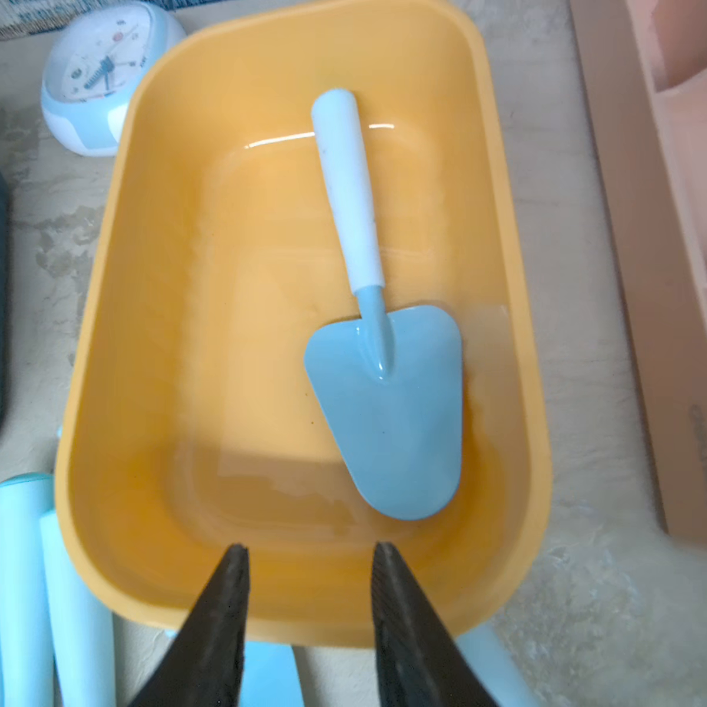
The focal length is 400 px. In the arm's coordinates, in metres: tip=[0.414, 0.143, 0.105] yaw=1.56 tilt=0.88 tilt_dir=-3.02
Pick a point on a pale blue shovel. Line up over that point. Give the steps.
Pale blue shovel: at (380, 362)
Spot straight below the gripper: (341, 557)
Error right in the picture ≈ 0.021 m
Error up in the picture ≈ 0.076 m
Picture right, in the arm's axes = (cos(yaw), sin(yaw)) = (cos(1.56), sin(1.56)) = (0.011, 1.000)
Picture up, in the arm's axes = (-sin(yaw), cos(yaw)) = (-1.000, 0.011)
Move = error right · picture right + error up · picture up = 0.021 · (0.011, 1.000) + 0.076 · (-1.000, 0.011) = (-0.076, 0.022) m
Target = tip + move = (0.414, 0.143) + (-0.076, 0.022) = (0.338, 0.165) m
Length of the move = √((-0.076)² + 0.022²) = 0.079 m
Lined up already (within 0.02 m)? 0.079 ≥ 0.02, so no
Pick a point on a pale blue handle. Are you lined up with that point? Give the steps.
Pale blue handle: at (336, 124)
Spot straight below the gripper: (341, 557)
Error right in the picture ≈ 0.006 m
Error up in the picture ≈ 0.196 m
Picture right, in the arm's axes = (cos(yaw), sin(yaw)) = (cos(1.56), sin(1.56)) = (0.011, 1.000)
Picture up, in the arm's axes = (-sin(yaw), cos(yaw)) = (-1.000, 0.011)
Move = error right · picture right + error up · picture up = 0.006 · (0.011, 1.000) + 0.196 · (-1.000, 0.011) = (-0.196, 0.008) m
Target = tip + move = (0.414, 0.143) + (-0.196, 0.008) = (0.218, 0.151) m
Length of the move = √((-0.196)² + 0.008²) = 0.196 m
Lined up (within 0.02 m)? 0.196 ≥ 0.02, so no
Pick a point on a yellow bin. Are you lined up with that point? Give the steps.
Yellow bin: at (199, 462)
Spot straight below the gripper: (341, 557)
Error right in the picture ≈ -0.070 m
Error up in the picture ≈ 0.038 m
Picture right, in the arm's axes = (cos(yaw), sin(yaw)) = (cos(1.56), sin(1.56)) = (0.011, 1.000)
Picture up, in the arm's axes = (-sin(yaw), cos(yaw)) = (-1.000, 0.011)
Move = error right · picture right + error up · picture up = -0.070 · (0.011, 1.000) + 0.038 · (-1.000, 0.011) = (-0.039, -0.070) m
Target = tip + move = (0.414, 0.143) + (-0.039, -0.070) = (0.375, 0.073) m
Length of the move = √((-0.039)² + (-0.070)²) = 0.080 m
Lined up (within 0.02 m)? 0.080 ≥ 0.02, so no
